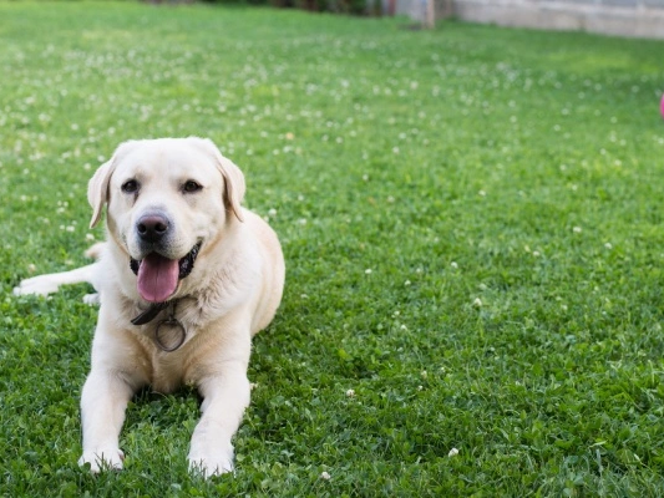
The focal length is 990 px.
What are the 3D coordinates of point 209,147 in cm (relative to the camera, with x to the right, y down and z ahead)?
(-50, -41, 402)

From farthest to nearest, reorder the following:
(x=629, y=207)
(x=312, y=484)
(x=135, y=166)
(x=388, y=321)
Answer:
1. (x=629, y=207)
2. (x=388, y=321)
3. (x=135, y=166)
4. (x=312, y=484)

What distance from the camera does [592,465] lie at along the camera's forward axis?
131 inches

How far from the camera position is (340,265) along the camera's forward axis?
5.49 metres

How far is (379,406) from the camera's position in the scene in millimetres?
3760

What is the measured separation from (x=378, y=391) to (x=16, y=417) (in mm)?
1372

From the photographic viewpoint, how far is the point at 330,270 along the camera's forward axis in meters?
5.42

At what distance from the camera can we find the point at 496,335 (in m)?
4.49

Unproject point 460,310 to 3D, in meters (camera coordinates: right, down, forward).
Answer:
(0.63, 0.30, 4.83)

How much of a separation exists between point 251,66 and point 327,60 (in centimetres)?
138

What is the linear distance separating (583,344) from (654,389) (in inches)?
19.2

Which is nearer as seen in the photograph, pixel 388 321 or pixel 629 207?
pixel 388 321

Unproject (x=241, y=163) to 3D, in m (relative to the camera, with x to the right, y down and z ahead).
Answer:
(-0.73, -0.69, 7.94)

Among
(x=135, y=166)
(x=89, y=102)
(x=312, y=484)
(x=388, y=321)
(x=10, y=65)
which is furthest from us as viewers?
(x=10, y=65)

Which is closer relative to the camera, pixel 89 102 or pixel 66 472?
pixel 66 472

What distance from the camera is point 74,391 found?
3.88m

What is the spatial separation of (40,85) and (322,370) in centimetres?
895

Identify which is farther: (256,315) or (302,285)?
(302,285)

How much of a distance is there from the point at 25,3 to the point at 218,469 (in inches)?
991

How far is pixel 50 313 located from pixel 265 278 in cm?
111

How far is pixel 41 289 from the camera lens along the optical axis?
5024mm

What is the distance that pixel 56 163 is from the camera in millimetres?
7846

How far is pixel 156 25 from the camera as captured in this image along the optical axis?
20468mm
